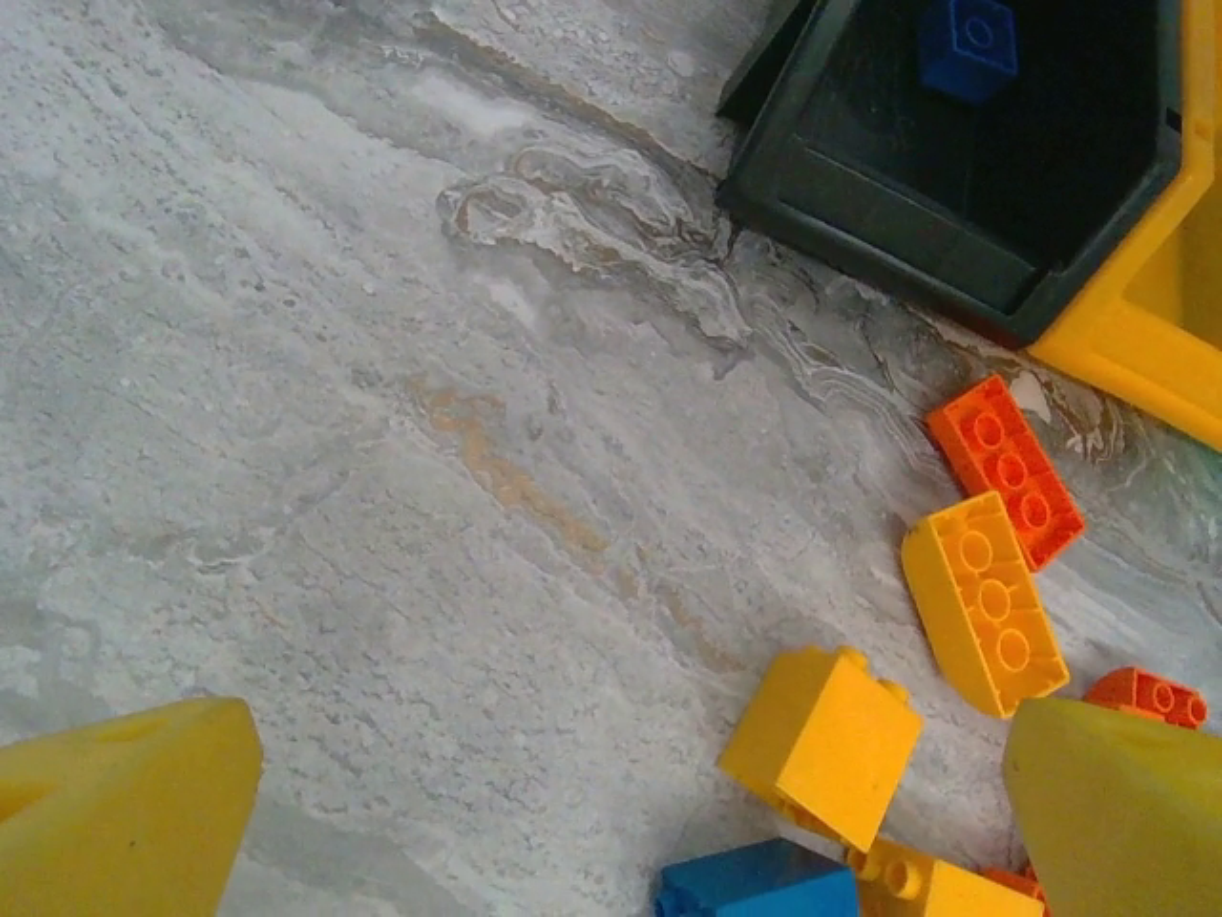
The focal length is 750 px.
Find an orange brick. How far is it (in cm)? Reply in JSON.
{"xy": [1007, 469], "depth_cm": 26.3}
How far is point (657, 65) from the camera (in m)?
0.258
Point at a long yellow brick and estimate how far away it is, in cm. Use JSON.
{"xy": [984, 602], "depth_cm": 23.8}
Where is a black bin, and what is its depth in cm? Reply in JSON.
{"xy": [917, 218], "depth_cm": 22.9}
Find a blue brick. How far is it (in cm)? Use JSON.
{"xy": [762, 885], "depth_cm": 18.0}
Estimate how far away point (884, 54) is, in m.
0.297
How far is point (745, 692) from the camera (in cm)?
21.8
